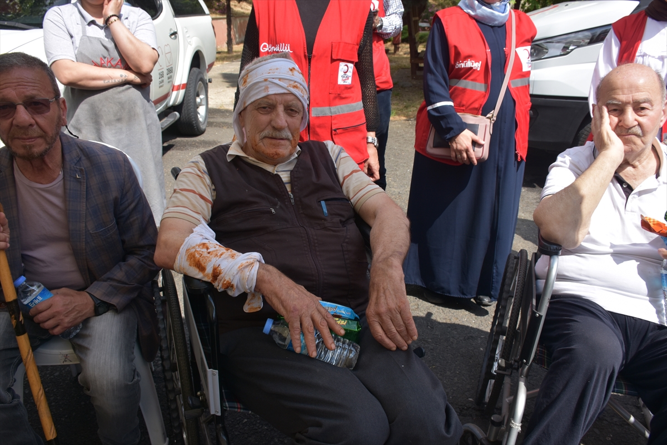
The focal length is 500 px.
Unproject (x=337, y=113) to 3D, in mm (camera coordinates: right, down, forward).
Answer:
(23, -603, 2785)

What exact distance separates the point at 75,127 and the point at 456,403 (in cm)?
297

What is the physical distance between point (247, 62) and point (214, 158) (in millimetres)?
944

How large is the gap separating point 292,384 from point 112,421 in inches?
30.3

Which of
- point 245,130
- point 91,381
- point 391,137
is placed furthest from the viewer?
point 391,137

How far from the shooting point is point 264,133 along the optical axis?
2129 millimetres

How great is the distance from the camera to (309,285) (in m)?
1.97

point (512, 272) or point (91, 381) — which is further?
point (512, 272)

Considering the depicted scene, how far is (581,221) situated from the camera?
201 centimetres

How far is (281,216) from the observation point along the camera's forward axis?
2053mm

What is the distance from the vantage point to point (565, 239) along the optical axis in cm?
199

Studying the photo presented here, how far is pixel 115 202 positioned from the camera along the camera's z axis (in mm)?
2070

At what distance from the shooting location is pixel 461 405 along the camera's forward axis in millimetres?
2578

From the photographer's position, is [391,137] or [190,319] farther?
[391,137]

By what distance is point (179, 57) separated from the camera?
6207 mm

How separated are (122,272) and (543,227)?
1.71 m

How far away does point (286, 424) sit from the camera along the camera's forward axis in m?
1.71

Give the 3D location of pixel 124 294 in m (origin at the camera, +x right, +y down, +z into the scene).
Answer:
(-0.84, 0.29, 2.03)

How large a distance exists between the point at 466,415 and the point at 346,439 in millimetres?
1151

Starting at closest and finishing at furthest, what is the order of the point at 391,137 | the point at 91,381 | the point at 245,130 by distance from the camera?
the point at 91,381
the point at 245,130
the point at 391,137

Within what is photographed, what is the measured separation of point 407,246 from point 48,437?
1530 millimetres

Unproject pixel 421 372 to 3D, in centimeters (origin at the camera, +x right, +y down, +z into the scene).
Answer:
(31, 53, 177)
